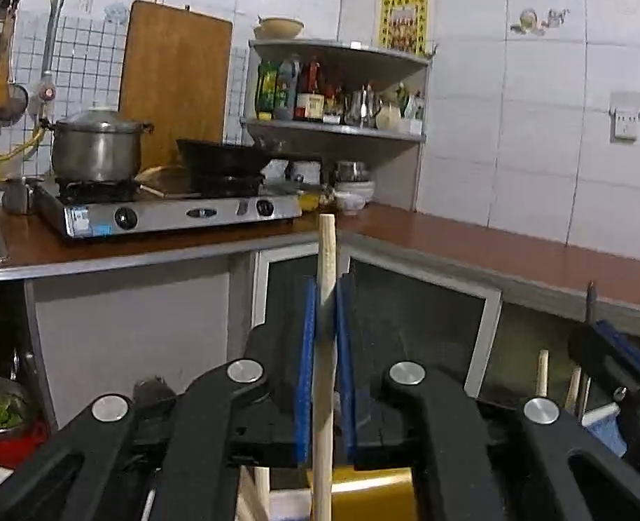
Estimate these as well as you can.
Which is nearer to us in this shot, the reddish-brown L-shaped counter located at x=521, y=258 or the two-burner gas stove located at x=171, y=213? the two-burner gas stove
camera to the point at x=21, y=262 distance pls 27.6 in
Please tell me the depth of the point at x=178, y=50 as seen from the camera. 52.8 in
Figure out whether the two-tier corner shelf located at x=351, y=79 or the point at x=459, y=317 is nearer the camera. the point at x=459, y=317
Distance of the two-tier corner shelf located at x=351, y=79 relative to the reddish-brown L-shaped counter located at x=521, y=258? 41.3 in
